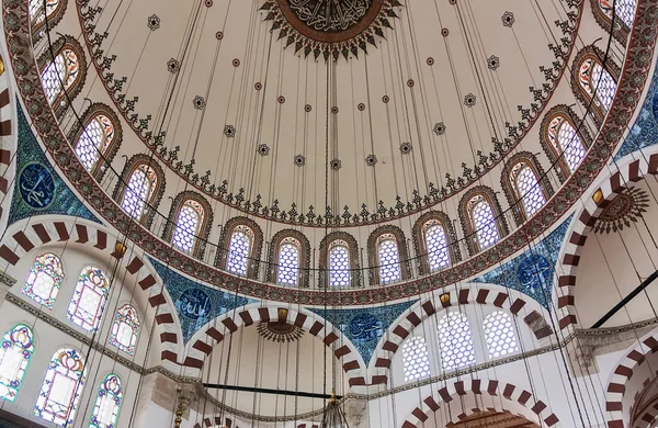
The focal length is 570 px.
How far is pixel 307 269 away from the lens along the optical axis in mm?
14242

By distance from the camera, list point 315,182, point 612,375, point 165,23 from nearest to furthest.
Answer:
1. point 612,375
2. point 165,23
3. point 315,182

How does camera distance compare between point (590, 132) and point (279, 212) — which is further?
point (279, 212)

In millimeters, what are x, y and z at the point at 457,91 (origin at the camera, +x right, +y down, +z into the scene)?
(3181, -3019, 14148)

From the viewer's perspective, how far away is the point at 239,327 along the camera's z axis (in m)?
13.1

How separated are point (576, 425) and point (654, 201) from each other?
173 inches

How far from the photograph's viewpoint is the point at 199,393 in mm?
11930

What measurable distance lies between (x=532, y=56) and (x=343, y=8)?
15.6 ft

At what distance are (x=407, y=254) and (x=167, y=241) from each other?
18.8ft

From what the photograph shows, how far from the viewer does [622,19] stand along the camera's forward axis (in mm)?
10219

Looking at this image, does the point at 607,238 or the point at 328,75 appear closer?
the point at 607,238

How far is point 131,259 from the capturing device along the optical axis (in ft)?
38.4

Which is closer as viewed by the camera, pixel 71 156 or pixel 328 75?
pixel 71 156

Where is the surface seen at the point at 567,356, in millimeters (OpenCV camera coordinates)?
(4383, 2610, 10531)

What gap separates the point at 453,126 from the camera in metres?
14.4

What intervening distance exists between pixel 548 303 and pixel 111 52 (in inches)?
412

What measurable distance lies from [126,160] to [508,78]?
349 inches

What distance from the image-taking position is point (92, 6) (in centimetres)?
1156

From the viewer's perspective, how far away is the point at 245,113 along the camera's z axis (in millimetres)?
14820

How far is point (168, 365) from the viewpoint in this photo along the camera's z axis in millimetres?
11438

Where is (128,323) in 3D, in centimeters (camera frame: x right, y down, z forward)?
(-405, 221, 1159)

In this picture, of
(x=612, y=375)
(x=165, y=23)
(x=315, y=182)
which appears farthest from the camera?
(x=315, y=182)

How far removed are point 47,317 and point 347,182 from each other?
8157mm
